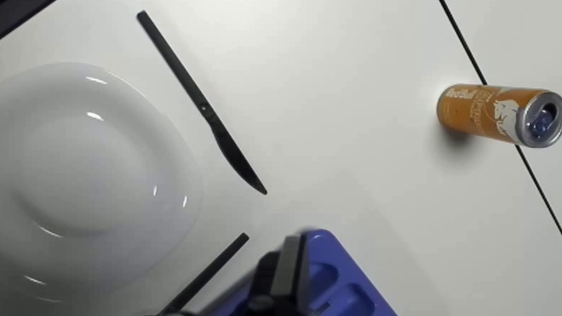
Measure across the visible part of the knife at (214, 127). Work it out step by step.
Physical size ≈ 21.0 cm
Endpoints: (139, 12), (256, 190)
Size in the image = √((256 − 139)² + (190 − 12)²) = 213 px
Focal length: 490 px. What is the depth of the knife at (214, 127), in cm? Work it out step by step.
Distance = focal length × physical size / size in the image = 490 × 21.0 / 213 = 48.3 cm
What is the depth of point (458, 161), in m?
0.625
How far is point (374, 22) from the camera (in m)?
0.546
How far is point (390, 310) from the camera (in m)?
0.595
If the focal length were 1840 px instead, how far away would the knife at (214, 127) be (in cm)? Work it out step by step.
Distance = focal length × physical size / size in the image = 1840 × 21.0 / 213 = 181.4 cm
